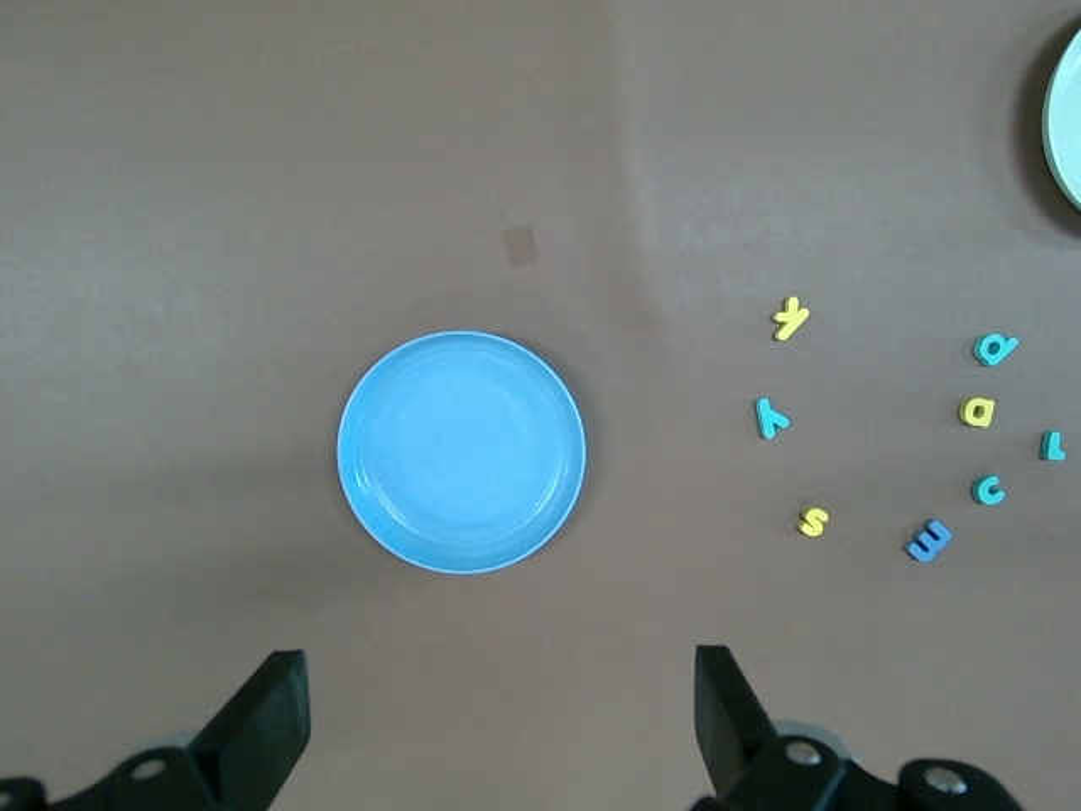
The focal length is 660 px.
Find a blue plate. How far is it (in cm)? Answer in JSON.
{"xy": [460, 435], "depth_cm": 54.3}
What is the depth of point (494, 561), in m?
0.544
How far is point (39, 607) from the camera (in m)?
0.544
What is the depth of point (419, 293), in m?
0.533
